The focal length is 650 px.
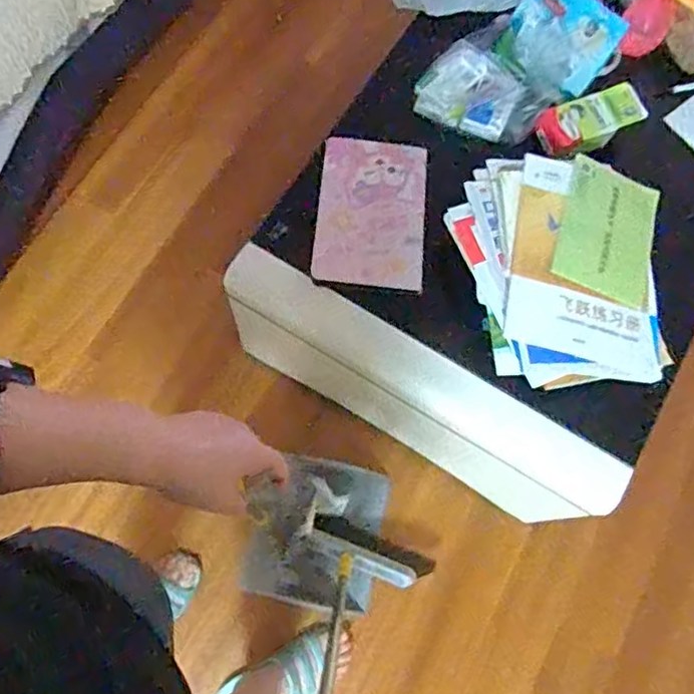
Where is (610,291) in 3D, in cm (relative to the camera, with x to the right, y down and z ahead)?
(37.4, -7.9, 92.7)

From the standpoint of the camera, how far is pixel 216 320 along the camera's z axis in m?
1.506

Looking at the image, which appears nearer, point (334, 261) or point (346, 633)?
point (334, 261)

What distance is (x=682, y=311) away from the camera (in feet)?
3.558

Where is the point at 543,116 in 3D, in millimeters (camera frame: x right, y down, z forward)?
(345, -405, 1143)

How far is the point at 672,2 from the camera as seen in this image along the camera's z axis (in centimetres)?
114.7

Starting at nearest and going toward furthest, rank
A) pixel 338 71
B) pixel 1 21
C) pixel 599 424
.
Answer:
pixel 599 424, pixel 1 21, pixel 338 71

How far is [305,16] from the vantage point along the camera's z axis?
1736 millimetres

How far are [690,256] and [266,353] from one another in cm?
86.0

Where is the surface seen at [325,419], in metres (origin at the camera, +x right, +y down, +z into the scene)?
(-0.047, 0.159, 1.437)

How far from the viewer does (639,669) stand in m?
1.350

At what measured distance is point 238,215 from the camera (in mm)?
1589

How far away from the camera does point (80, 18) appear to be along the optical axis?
49.45 inches

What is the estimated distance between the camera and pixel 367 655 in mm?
1278

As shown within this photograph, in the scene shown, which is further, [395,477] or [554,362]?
[395,477]

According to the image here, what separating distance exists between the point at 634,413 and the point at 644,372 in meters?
0.093

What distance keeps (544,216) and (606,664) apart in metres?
0.986

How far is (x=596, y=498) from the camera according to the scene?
103.0 cm

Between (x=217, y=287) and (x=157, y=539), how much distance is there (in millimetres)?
576

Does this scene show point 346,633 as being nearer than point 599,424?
No

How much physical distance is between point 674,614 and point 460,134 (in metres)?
1.069

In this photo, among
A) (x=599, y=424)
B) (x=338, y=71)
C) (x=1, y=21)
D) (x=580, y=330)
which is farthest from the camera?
(x=338, y=71)

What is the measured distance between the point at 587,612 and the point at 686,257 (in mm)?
777
